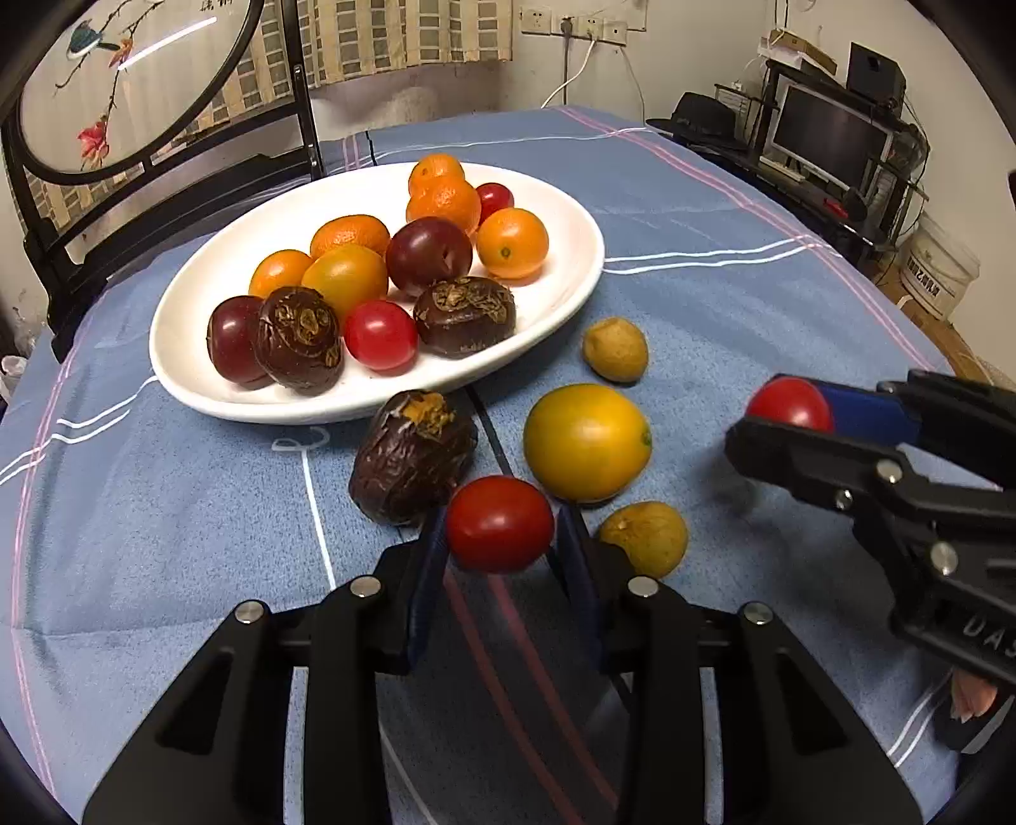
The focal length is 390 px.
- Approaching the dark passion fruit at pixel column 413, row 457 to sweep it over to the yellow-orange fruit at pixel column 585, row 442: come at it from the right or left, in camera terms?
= left
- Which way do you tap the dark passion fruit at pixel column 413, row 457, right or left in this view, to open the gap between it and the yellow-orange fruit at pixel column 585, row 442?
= left
